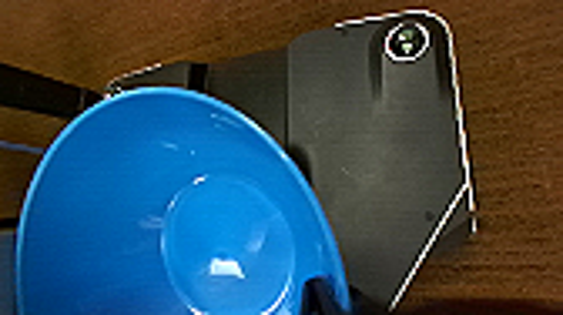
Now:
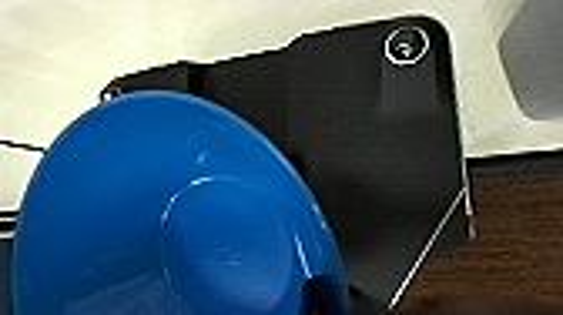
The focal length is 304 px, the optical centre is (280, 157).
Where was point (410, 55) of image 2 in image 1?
[410, 51]
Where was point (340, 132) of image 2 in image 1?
[340, 129]
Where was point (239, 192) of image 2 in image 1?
[240, 186]
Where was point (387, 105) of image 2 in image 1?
[387, 102]
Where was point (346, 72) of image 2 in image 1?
[347, 68]
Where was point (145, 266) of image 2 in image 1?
[148, 260]
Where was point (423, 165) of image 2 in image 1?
[424, 162]
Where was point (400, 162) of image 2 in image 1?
[401, 158]
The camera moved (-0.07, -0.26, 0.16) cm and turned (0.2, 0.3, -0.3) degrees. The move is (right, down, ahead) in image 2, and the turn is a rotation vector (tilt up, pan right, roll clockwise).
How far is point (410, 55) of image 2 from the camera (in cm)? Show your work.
Match in image 1: (410, 51)
Lens distortion: small
Without the rotation = (410, 51) rotated by (-0.2, -0.3, 0.3) degrees = (409, 53)
Disparity in y = 53 - 55 = -2 px, too small to triangulate
Depth by eye ≈ 41.1 cm
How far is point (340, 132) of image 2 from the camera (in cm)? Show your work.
Match in image 1: (340, 129)
Lens distortion: small
Without the rotation = (340, 129) rotated by (-0.2, -0.3, 0.3) degrees = (338, 130)
Disparity in x = 338 - 340 = -2 px, too small to triangulate
Depth by eye ≈ 42.9 cm
